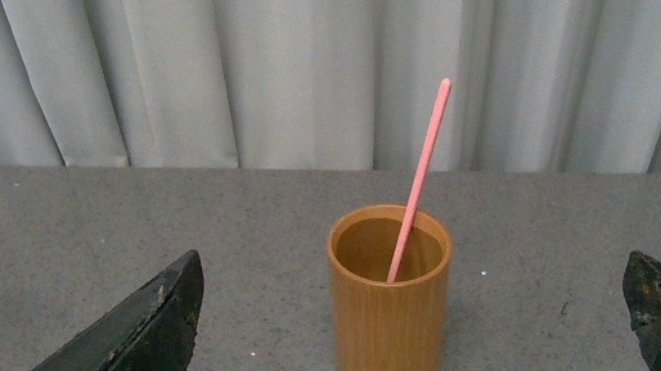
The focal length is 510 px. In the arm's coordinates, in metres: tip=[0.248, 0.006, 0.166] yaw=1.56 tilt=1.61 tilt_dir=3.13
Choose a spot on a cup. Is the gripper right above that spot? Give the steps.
Cup: at (389, 324)
Where the gripper would land: below the picture
Error right in the picture ≈ 0.003 m
Error up in the picture ≈ 0.155 m
Picture right, in the arm's axes = (cos(yaw), sin(yaw)) = (cos(1.56), sin(1.56)) = (0.011, 1.000)
Picture up, in the arm's axes = (-sin(yaw), cos(yaw)) = (-1.000, 0.011)
Move = error right * picture right + error up * picture up = 0.003 * (0.011, 1.000) + 0.155 * (-1.000, 0.011) = (-0.155, 0.005) m
New position = tip + move = (0.248, 0.006) + (-0.155, 0.005) = (0.093, 0.011) m
Distance to move = sqrt((-0.155)^2 + 0.005^2) = 0.155 m
Lined up (within 0.02 m)? 0.155 >= 0.02, so no
